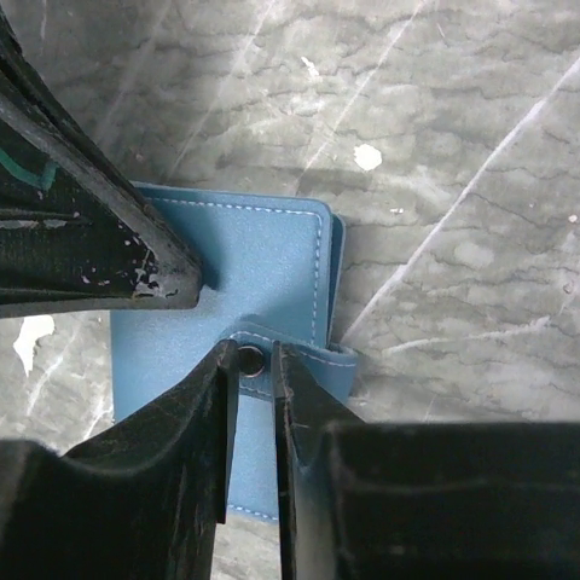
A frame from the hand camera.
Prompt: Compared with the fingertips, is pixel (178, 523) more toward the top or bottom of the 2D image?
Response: Bottom

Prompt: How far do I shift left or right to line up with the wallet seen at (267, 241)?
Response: Right 0.3 centimetres

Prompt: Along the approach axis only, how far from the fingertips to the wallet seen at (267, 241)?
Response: 2.3 centimetres

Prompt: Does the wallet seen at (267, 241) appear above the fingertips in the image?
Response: Yes

